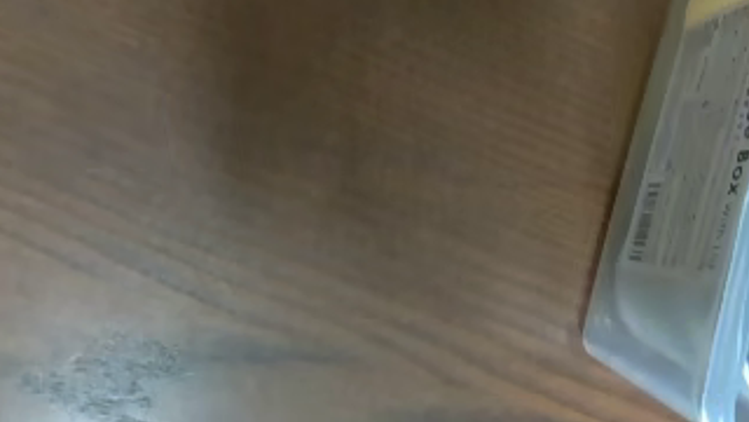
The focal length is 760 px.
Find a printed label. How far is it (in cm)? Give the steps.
Position in the image: (710, 139)
Endpoints: (673, 270), (744, 2)
Size in pixels = sqrt((744 - 673)^2 + (270 - 2)^2) = 277 px
Physical size ≈ 7.6 cm
Depth = focal length * physical size / size in pixels = 760 * 7.6 / 277 = 20.9 cm
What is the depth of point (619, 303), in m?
0.248
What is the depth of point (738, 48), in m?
0.202
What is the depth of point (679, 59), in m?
0.243
